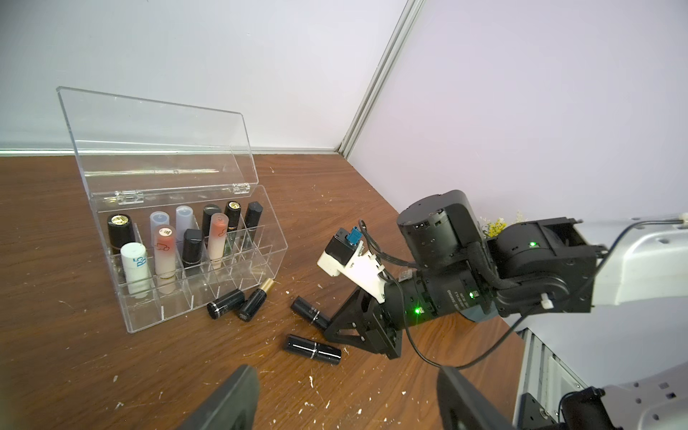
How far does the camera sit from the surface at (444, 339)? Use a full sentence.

From the look of it, the surface at (444, 339) is 45.5 cm from the camera.

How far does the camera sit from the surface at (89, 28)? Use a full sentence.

From the look of it, the surface at (89, 28) is 32.0 cm from the camera.

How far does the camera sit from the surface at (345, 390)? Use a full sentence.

From the look of it, the surface at (345, 390) is 31.4 cm from the camera.

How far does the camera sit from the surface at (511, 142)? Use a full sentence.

From the look of it, the surface at (511, 142) is 52.8 cm from the camera.

